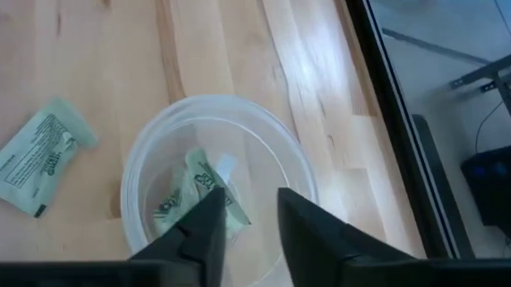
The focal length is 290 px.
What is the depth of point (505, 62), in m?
2.364
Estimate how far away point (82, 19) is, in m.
0.187
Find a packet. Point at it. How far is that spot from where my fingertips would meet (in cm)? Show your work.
Where the fingertips would meet: at (258, 203), depth ≈ 10.9 cm
Packet: at (20, 177), depth ≈ 14.2 cm
Forward = object depth - fingertip depth = 14.2 - 10.9 = 3.3 cm
Right of the fingertips ≈ -11.4 cm
Down from the fingertips ≈ -0.7 cm
Distance = sqrt(forward^2 + right^2 + down^2) = sqrt(3.3^2 + (-11.4)^2 + (-0.7)^2) = 11.9 cm
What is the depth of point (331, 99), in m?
0.283
